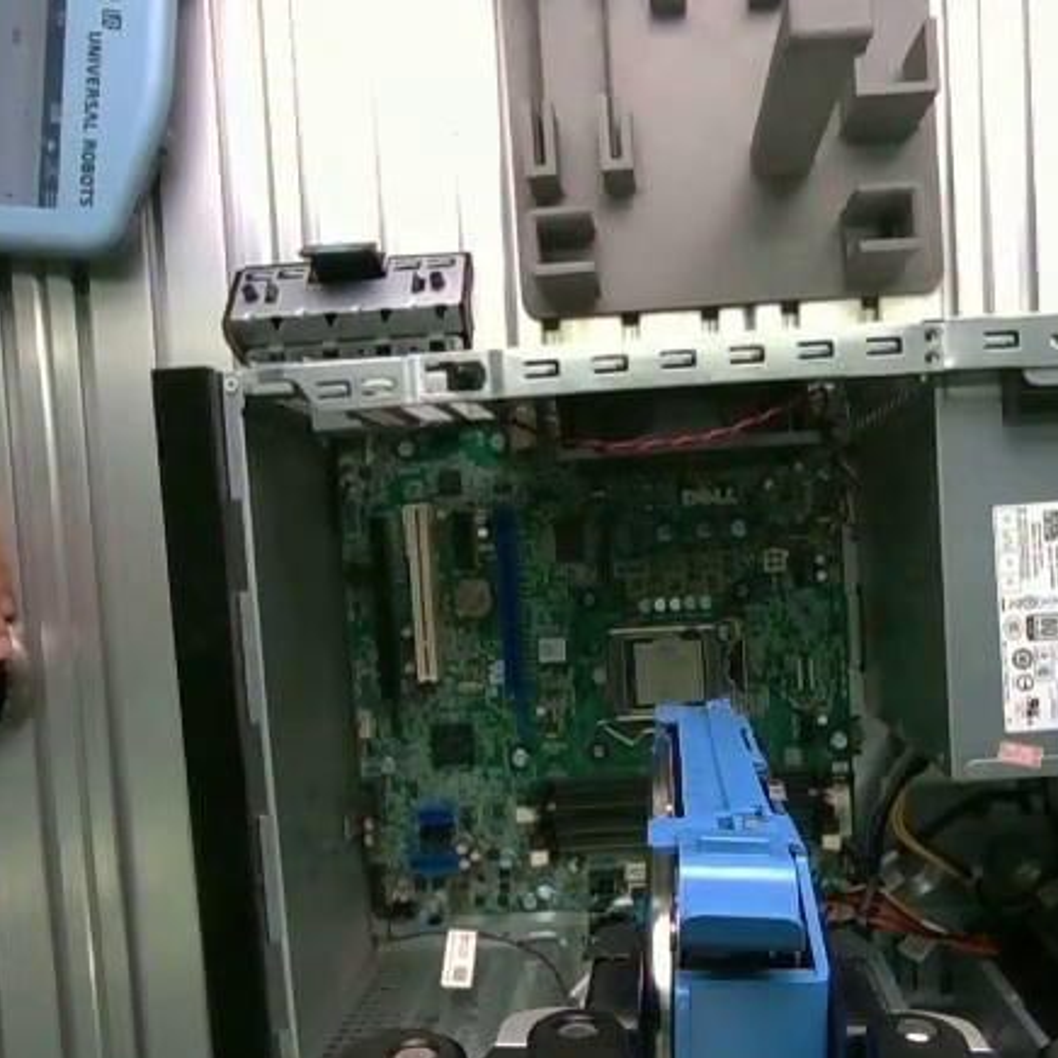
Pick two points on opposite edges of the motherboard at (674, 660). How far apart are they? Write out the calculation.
Actual span ≈ 24.3 cm
Edges: (354, 678), (848, 651)
Span in pixels = √((848 − 354)² + (678 − 651)²) = 495 px
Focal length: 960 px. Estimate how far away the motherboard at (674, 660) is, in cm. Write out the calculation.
Depth = focal length × actual span ÷ span in pixels = 960 × 24.3 ÷ 495 = 47.1 cm
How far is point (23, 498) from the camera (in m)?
0.491
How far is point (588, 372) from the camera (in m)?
0.308
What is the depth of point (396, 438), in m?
0.466
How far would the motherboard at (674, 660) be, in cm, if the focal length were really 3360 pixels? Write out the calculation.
Depth = focal length × actual span ÷ span in pixels = 3360 × 24.3 ÷ 495 = 164.9 cm
